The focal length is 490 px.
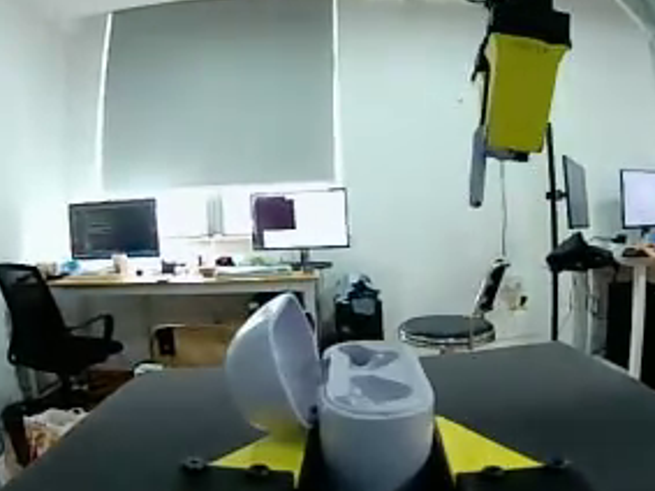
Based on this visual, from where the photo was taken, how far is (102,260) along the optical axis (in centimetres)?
252.7

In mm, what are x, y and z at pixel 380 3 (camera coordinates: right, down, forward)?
(302, -1487, 2726)

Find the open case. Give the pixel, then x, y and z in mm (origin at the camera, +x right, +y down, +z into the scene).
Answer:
[371,429], at (7, 33, 83)

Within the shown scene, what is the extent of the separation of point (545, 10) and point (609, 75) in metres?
3.075

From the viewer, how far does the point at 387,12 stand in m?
2.722

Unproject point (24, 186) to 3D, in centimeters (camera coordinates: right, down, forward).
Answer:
(-177.3, -33.1, 242.8)

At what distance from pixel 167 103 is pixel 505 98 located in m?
2.967

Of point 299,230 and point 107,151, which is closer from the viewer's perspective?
point 299,230

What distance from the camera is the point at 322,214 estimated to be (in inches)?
98.21

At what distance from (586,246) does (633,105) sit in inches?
51.12

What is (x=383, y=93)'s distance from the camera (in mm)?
2723

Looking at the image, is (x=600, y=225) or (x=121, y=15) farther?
(x=121, y=15)

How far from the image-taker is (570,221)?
212.4 centimetres

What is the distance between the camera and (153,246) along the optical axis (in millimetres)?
2509

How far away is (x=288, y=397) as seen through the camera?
3.44 inches

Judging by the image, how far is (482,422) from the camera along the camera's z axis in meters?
0.460

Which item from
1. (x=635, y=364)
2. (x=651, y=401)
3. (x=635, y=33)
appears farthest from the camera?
(x=635, y=33)

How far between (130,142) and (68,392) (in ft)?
5.060
